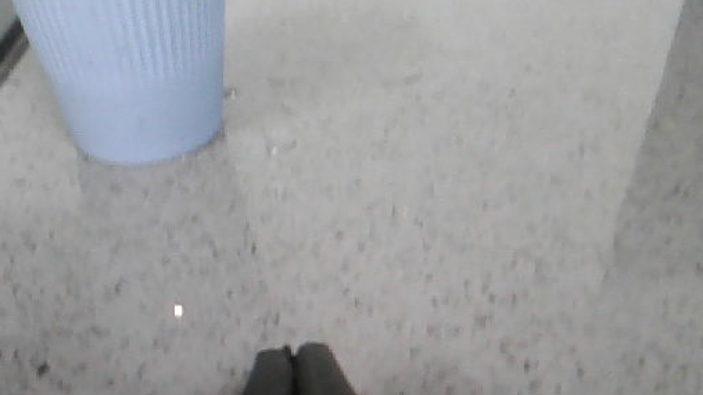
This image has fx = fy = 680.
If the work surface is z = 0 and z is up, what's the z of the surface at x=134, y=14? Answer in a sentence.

It's 5.7 centimeters up.

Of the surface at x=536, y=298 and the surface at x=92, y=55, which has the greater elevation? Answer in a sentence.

The surface at x=92, y=55 is higher.

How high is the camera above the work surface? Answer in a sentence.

The camera is at 12.8 centimeters.

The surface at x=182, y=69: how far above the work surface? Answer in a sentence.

Its height is 3.5 centimeters.

